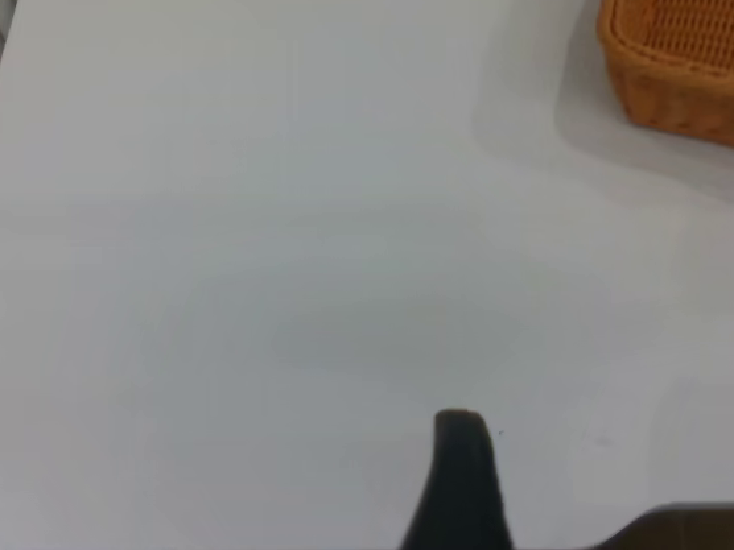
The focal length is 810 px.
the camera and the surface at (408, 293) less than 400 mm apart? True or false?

false

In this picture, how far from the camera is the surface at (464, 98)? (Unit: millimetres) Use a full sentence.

From where the picture was taken, the surface at (464, 98) is about 595 mm away.

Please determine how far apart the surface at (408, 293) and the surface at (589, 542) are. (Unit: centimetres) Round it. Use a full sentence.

The actual distance between the surface at (408, 293) and the surface at (589, 542) is close to 18 cm.

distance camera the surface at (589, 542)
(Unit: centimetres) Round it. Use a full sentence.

Relative to the camera, the surface at (589, 542) sits at a depth of 45 cm.

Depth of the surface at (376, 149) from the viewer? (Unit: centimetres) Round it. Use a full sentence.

Measured from the camera, the surface at (376, 149) is 58 cm away.

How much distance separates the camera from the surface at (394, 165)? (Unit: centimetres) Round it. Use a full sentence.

From the lens, the surface at (394, 165) is about 57 cm away.

